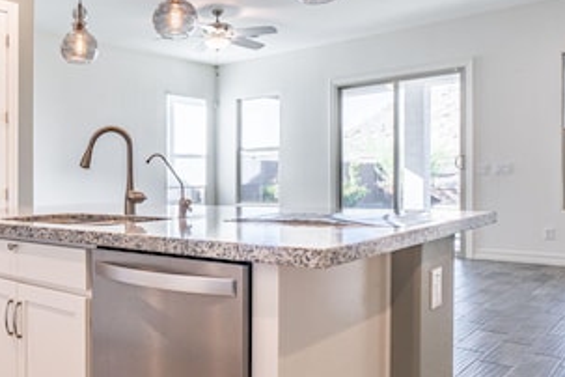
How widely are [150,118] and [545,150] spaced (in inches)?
200

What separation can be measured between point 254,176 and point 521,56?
4149 millimetres

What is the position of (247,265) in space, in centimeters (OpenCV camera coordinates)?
(-9, 18, 131)

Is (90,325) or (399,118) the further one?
(399,118)

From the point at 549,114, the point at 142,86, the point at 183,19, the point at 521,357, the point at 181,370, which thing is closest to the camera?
the point at 181,370

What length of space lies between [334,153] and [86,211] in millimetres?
5845

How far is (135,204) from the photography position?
7.76 ft

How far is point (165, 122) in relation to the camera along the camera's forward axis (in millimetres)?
8375

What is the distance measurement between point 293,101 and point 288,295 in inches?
286

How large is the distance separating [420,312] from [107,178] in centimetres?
660

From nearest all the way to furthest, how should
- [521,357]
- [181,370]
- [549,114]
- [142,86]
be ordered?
[181,370] → [521,357] → [549,114] → [142,86]

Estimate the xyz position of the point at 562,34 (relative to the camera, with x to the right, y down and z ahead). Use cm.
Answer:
(290, -166, 643)

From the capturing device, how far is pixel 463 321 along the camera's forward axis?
4.21 m

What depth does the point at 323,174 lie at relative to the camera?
322 inches

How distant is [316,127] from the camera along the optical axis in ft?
27.0

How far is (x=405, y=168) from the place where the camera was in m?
7.59

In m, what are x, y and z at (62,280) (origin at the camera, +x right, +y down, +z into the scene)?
(-0.71, 0.30, 1.71)

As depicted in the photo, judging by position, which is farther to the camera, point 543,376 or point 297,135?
point 297,135

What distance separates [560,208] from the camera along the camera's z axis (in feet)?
21.5

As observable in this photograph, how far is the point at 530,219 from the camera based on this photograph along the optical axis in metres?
6.71

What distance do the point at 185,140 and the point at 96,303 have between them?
740cm

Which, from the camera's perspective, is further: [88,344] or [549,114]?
[549,114]

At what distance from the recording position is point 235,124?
9.16 meters
